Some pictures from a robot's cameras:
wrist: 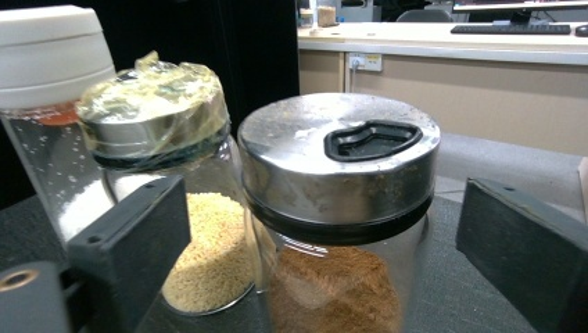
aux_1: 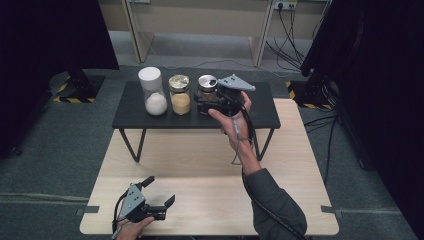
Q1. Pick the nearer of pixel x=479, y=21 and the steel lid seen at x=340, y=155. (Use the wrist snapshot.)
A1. That's the steel lid seen at x=340, y=155.

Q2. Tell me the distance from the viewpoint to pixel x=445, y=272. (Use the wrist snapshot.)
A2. 163 millimetres, roughly.

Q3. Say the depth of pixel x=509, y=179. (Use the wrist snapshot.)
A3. That's 1652 millimetres.

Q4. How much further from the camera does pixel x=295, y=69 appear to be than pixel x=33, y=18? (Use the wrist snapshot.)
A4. About 1206 millimetres further away.

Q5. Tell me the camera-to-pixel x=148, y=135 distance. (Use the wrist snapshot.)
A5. 103 millimetres from the camera.

